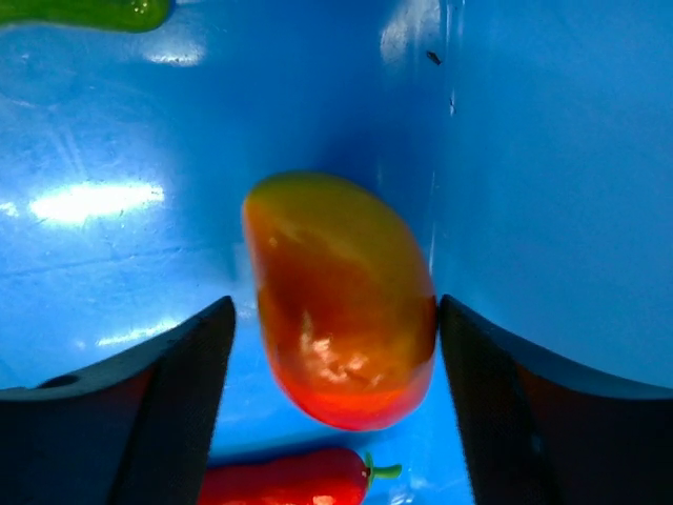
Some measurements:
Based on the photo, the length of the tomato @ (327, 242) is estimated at 8.4 cm.
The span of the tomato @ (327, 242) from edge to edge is 5.6 cm.
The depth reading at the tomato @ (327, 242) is 11.7 cm.
